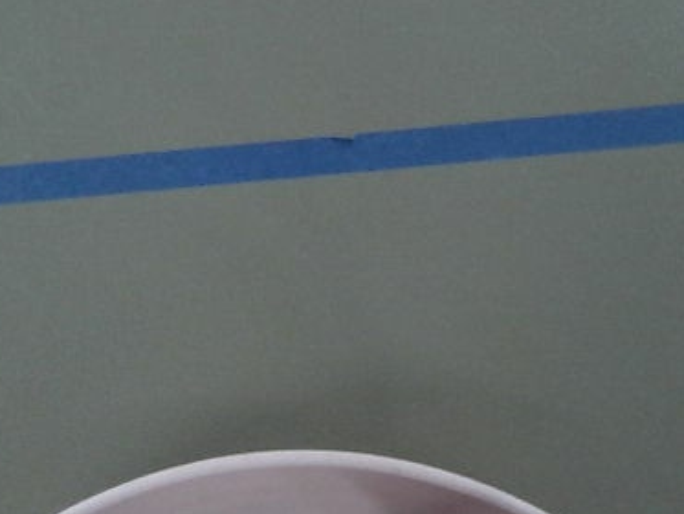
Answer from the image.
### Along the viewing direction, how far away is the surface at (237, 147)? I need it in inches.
Roughly 8.4 in.

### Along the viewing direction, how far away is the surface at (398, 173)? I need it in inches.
Roughly 8.2 in.

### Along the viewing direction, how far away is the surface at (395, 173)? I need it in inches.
Roughly 8.2 in.

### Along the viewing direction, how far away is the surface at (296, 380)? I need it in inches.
Roughly 7.8 in.

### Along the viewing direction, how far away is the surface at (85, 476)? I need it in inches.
Roughly 7.8 in.

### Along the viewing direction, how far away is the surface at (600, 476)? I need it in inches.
Roughly 7.4 in.

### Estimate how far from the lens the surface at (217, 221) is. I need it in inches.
Roughly 8.3 in.

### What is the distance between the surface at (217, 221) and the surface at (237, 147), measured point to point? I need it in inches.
Roughly 0.8 in.

